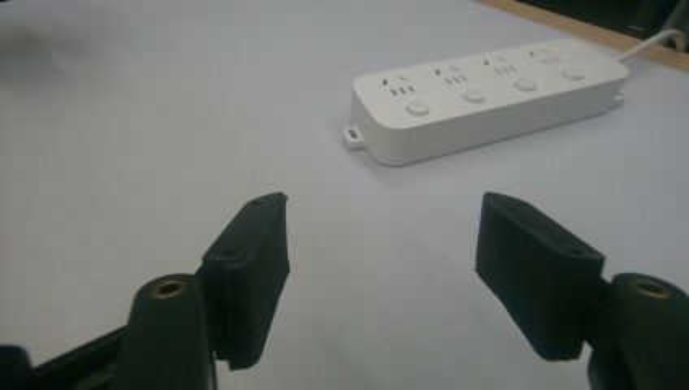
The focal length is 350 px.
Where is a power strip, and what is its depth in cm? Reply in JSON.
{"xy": [436, 109], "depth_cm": 22.4}
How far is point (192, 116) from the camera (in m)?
0.271
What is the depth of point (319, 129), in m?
0.261
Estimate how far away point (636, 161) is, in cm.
24.0
